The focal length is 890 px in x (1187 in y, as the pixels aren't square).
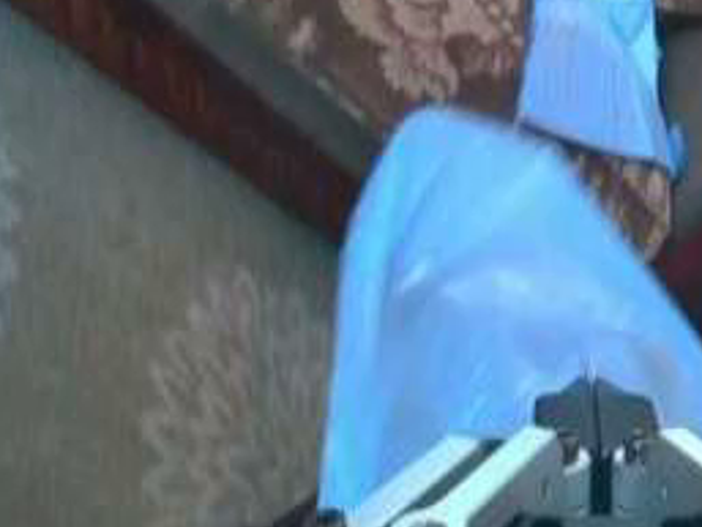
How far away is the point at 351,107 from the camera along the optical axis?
95.1 centimetres

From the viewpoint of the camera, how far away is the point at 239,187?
1240 mm

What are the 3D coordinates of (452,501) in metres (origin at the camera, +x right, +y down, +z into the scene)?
(0.018, 0.030, 0.153)

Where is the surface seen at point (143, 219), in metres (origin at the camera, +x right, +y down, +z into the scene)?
(-0.227, -0.042, 1.090)

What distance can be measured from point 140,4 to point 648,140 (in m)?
0.649

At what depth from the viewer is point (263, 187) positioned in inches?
44.71

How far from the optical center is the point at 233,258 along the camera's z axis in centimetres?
118.5

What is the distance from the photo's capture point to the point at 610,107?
1.090 metres

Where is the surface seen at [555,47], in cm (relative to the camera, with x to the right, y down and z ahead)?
(23.6, -18.6, 99.5)

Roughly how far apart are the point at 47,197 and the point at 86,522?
254mm

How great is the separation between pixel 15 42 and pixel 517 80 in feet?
1.772

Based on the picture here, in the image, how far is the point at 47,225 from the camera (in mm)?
989

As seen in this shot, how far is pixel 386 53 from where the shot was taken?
91.7cm

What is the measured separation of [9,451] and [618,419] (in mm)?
788

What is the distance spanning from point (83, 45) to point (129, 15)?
1.96 inches

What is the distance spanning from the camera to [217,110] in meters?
1.051

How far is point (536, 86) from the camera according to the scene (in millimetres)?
983
